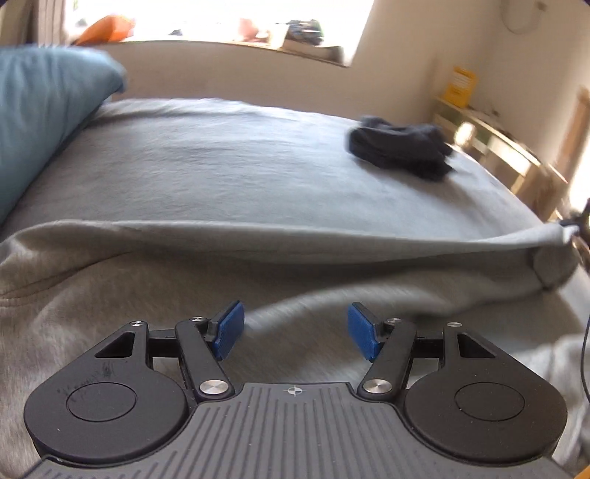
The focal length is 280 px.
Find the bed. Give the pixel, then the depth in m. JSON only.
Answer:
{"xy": [258, 173], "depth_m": 0.337}

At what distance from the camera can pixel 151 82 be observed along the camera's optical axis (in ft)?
2.974

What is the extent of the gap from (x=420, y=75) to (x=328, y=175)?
149.4cm

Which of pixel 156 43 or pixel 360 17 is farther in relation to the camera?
pixel 360 17

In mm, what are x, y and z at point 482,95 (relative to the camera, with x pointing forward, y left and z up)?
(1442, -1324, 1054)

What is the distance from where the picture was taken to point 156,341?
85 millimetres

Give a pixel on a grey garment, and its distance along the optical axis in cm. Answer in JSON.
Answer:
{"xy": [92, 294], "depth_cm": 14.6}

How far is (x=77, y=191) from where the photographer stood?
0.751 ft

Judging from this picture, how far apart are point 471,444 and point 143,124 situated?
0.514 metres

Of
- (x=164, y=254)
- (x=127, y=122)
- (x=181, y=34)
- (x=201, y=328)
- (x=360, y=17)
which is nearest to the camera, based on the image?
(x=201, y=328)

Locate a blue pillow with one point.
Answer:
(44, 121)

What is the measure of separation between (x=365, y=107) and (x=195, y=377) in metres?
1.572

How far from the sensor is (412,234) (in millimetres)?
312

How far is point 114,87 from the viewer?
1.158 ft

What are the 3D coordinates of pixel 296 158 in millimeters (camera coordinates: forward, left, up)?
(396, 2, 124)

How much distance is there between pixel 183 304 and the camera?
16.7 centimetres

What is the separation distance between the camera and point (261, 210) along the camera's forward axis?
0.278 meters

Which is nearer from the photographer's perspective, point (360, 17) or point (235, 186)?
point (235, 186)

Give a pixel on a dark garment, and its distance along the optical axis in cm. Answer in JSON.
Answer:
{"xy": [400, 150], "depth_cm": 45.6}

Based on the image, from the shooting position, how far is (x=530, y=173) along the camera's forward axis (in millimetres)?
1074

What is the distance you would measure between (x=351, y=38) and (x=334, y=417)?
5.096ft
